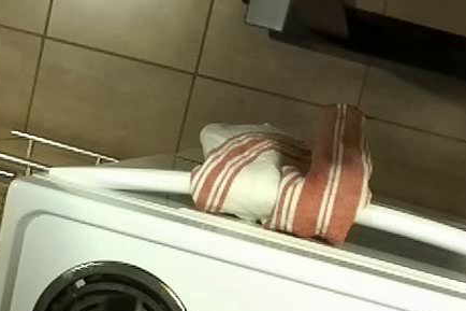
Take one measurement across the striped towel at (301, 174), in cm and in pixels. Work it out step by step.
Actual span ≈ 19.4 cm
Opposite edges: (191, 174), (369, 174)
Span in the image = 369 − 191 = 178 px
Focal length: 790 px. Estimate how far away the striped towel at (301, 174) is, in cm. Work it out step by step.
Depth = focal length × actual span / span in the image = 790 × 19.4 / 178 = 86.1 cm
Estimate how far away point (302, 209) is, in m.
0.83
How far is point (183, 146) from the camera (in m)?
1.69
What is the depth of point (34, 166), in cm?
100.4
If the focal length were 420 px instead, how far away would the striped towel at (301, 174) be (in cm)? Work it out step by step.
Depth = focal length × actual span / span in the image = 420 × 19.4 / 178 = 45.8 cm
